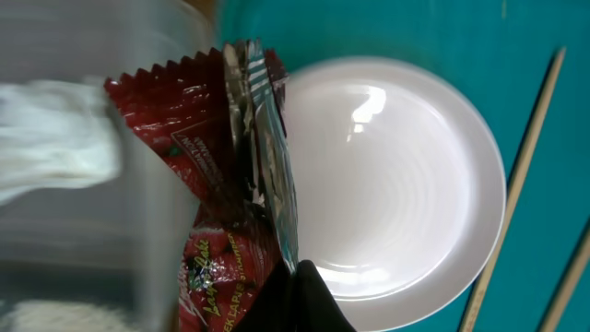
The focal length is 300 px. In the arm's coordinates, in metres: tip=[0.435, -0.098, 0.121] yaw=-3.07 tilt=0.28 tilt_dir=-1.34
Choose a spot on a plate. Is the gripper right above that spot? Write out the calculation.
Plate: at (396, 160)
Spot straight below the gripper: (302, 184)
Gap right in the image ≈ 0.065 m
Gap up in the image ≈ 0.019 m
Image right, in the arm's axes = (cos(yaw), sin(yaw)) = (cos(-3.07), sin(-3.07)) = (-0.997, -0.072)
Image up, in the arm's axes = (-sin(yaw), cos(yaw)) = (0.072, -0.997)
Move = gap right × image right + gap up × image up = 0.065 × (-0.997, -0.072) + 0.019 × (0.072, -0.997) = (-0.063, -0.024) m
Goal = tip + move = (0.435, -0.098) + (-0.063, -0.024) = (0.372, -0.122) m
Distance to move = √((-0.063)² + (-0.024)²) = 0.067 m
Lined up (within 0.02 m)? 0.067 ≥ 0.02, so no
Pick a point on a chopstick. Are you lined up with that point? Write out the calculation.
Chopstick: at (531, 136)
Spot straight below the gripper: (302, 184)
Gap right in the image ≈ 0.154 m
Gap up in the image ≈ 0.036 m
Image right, in the arm's axes = (cos(yaw), sin(yaw)) = (cos(-3.07), sin(-3.07)) = (-0.997, -0.072)
Image up, in the arm's axes = (-sin(yaw), cos(yaw)) = (0.072, -0.997)
Move = gap right × image right + gap up × image up = 0.154 × (-0.997, -0.072) + 0.036 × (0.072, -0.997) = (-0.151, -0.047) m
Goal = tip + move = (0.435, -0.098) + (-0.151, -0.047) = (0.284, -0.145) m
Distance to move = √((-0.151)² + (-0.047)²) = 0.158 m
Lined up (within 0.02 m)? 0.158 ≥ 0.02, so no
